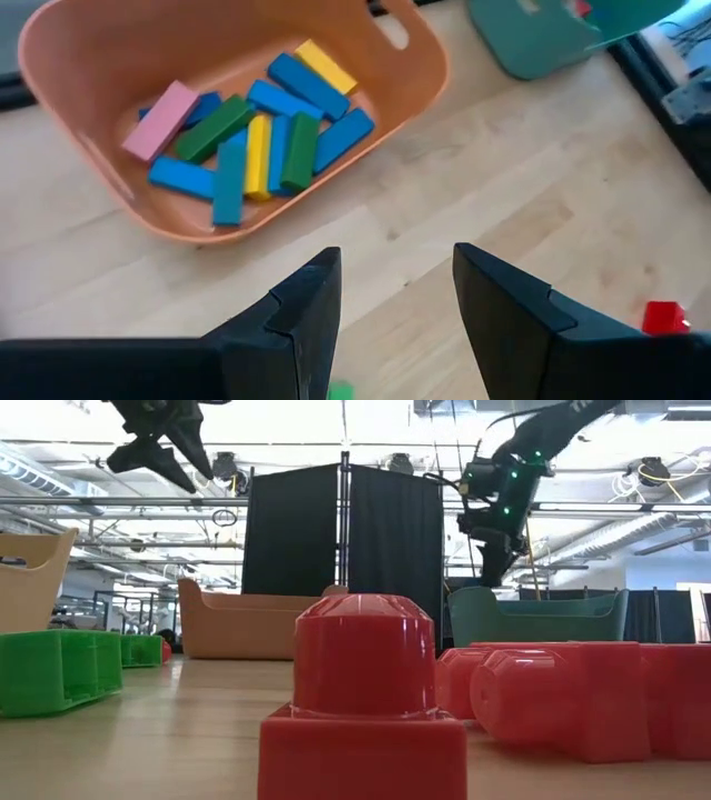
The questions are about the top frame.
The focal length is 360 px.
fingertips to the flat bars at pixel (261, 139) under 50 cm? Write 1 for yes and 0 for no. 1
